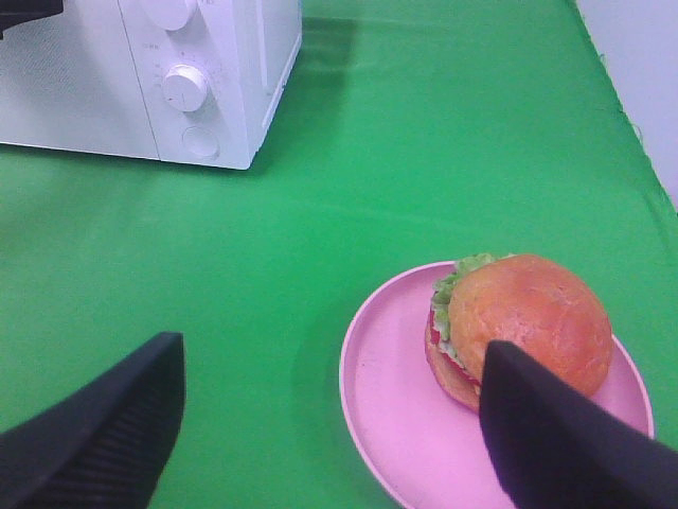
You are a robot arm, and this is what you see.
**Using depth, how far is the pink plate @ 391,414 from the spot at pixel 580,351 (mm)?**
129mm.

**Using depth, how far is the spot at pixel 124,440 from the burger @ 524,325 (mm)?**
263mm.

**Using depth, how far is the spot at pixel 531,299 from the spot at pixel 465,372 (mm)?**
61mm.

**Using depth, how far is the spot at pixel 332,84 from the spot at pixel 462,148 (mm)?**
197mm.

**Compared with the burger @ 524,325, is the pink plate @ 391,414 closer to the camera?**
No.

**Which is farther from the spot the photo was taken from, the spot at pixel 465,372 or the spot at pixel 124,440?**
The spot at pixel 465,372.

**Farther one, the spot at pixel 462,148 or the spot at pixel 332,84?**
The spot at pixel 332,84.

